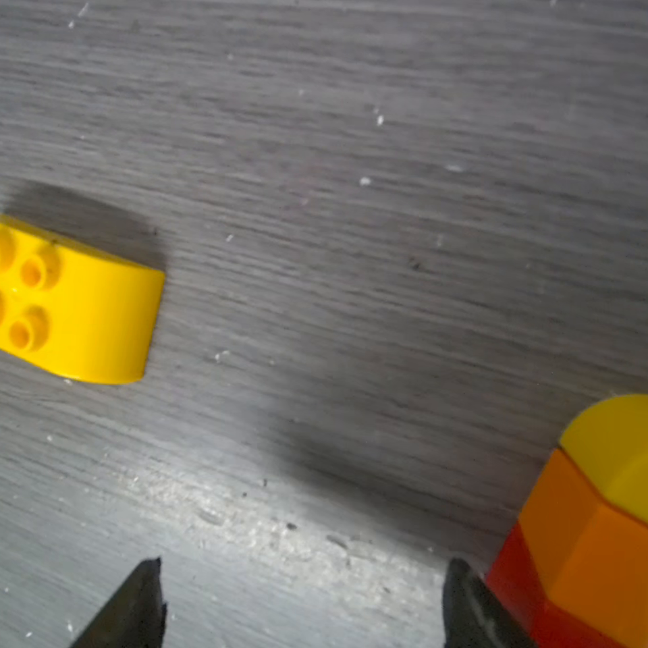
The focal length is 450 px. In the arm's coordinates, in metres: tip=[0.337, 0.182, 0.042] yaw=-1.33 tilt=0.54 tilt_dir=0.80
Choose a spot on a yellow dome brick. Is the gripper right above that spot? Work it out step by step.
Yellow dome brick: pixel (57, 300)
Going straight down, the gripper lands at: (345, 523)
Error right in the image ≈ -0.073 m
Error up in the image ≈ 0.056 m
Image right, in the arm's axes = (cos(yaw), sin(yaw)) = (cos(-1.33), sin(-1.33)) = (0.238, -0.971)
Image up, in the arm's axes = (-sin(yaw), cos(yaw)) = (0.971, 0.238)
Move = error right · image right + error up · image up = -0.073 · (0.238, -0.971) + 0.056 · (0.971, 0.238) = (0.037, 0.084) m
New position = tip + move = (0.337, 0.182) + (0.037, 0.084) = (0.374, 0.266) m
Length of the move = √(0.037² + 0.084²) = 0.092 m
Lined up (within 0.02 m)? 0.092 ≥ 0.02, so no
